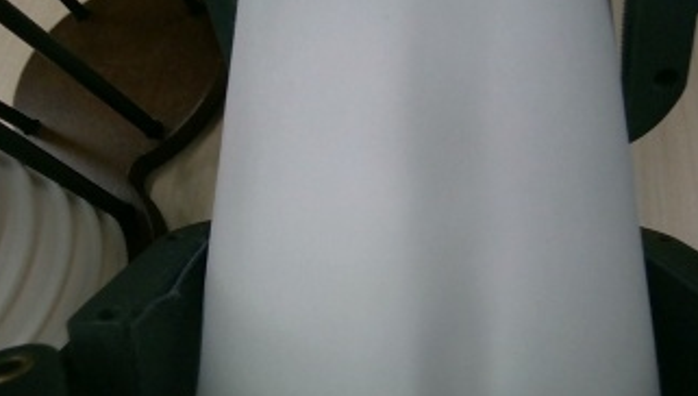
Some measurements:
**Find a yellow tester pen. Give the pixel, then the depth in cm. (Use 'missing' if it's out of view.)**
missing

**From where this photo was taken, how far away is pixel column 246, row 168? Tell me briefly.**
Maybe 6.3 centimeters.

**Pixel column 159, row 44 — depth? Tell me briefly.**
That's 22.0 centimeters.

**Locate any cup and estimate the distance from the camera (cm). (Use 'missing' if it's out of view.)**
column 425, row 216, 5.2 centimeters

